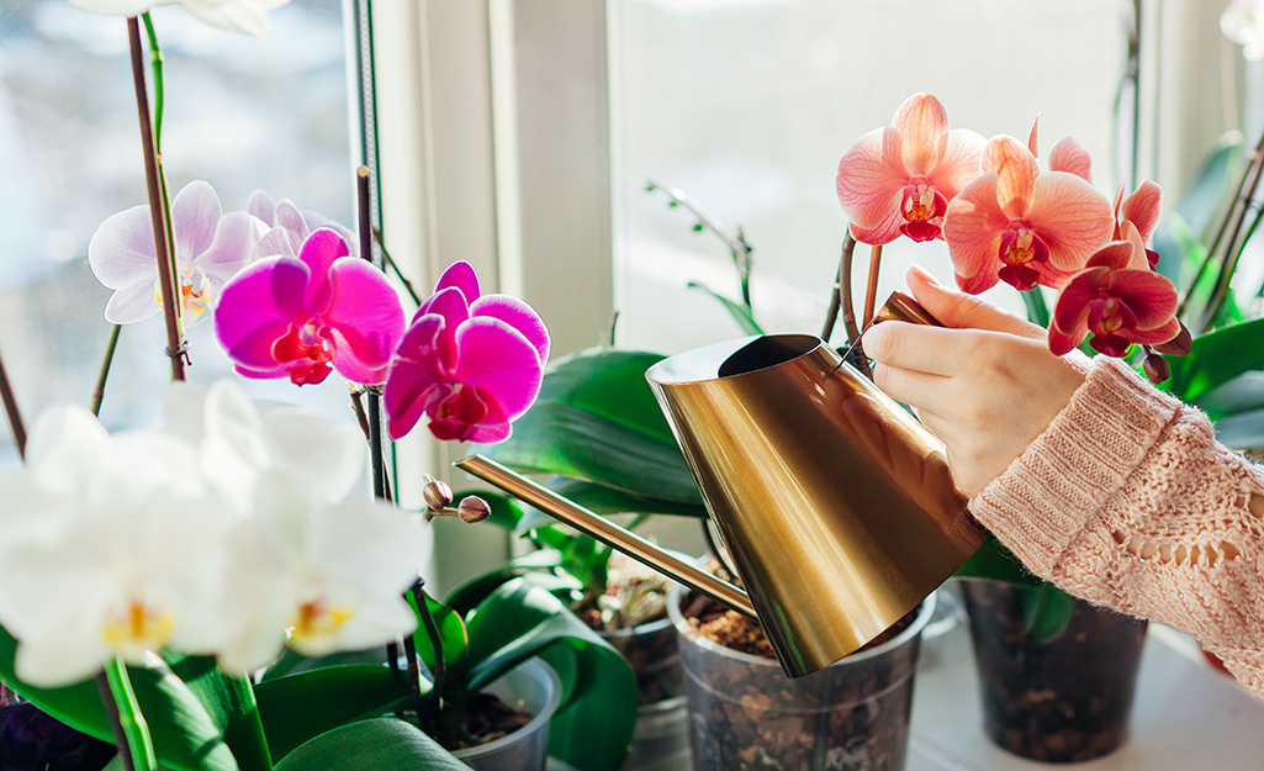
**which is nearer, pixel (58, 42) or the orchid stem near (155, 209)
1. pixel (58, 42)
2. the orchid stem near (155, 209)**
2

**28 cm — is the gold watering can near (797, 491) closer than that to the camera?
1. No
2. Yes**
1

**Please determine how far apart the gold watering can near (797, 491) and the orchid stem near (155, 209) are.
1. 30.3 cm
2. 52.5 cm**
1

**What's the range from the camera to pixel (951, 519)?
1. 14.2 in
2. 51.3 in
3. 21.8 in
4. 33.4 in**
3

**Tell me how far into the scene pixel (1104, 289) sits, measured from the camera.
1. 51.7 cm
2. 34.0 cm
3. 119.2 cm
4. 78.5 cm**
1

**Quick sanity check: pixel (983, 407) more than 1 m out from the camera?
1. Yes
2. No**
2

